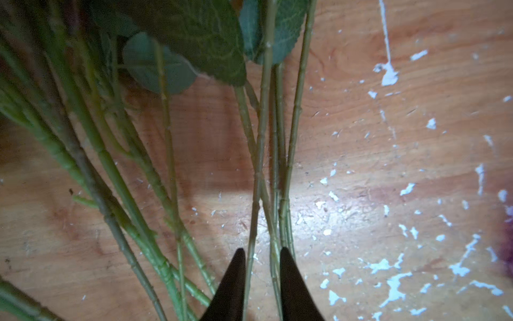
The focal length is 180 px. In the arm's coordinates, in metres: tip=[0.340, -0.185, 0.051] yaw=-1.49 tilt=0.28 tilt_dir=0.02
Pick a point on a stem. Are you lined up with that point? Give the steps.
Stem: at (286, 190)
Spot straight below the gripper: (257, 217)
Offset right in the image ≈ 0.020 m
Offset up in the image ≈ 0.021 m
Image right, in the arm's axes = (cos(yaw), sin(yaw)) = (cos(-1.49), sin(-1.49)) = (0.081, -0.997)
Image up, in the arm's axes = (-sin(yaw), cos(yaw)) = (0.997, 0.081)
Move = offset right × image right + offset up × image up = 0.020 × (0.081, -0.997) + 0.021 × (0.997, 0.081) = (0.023, -0.018) m
Goal = tip + move = (0.340, -0.185) + (0.023, -0.018) = (0.363, -0.203) m
Distance to move = √(0.023² + (-0.018)²) = 0.029 m
Lined up (within 0.02 m)? 0.029 ≥ 0.02, so no
